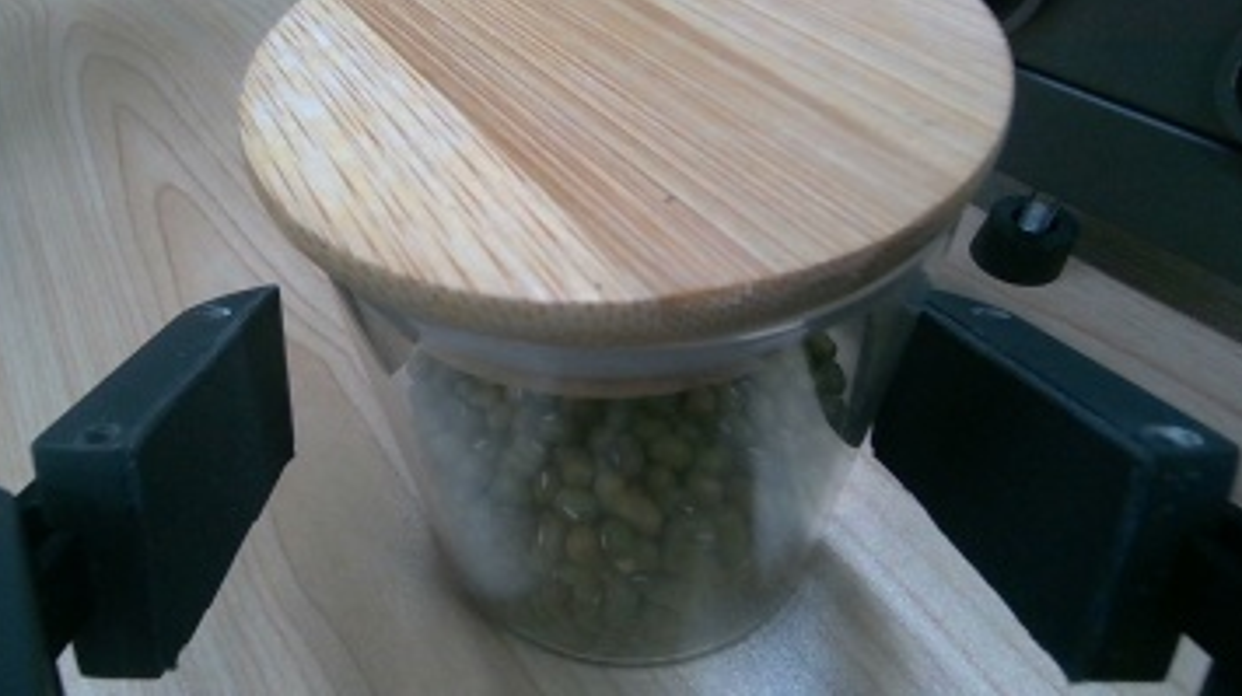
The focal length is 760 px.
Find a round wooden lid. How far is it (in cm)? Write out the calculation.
Position in the image: (627, 110)
Opposite edges: (243, 118), (1005, 118)
Apparent size = 1005 − 243 = 762 px
Actual size ≈ 7.5 cm
Distance = focal length × actual size / apparent size = 760 × 7.5 / 762 = 7.5 cm
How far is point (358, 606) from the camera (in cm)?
12.6
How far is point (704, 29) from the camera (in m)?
0.092
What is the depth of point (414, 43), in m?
0.081
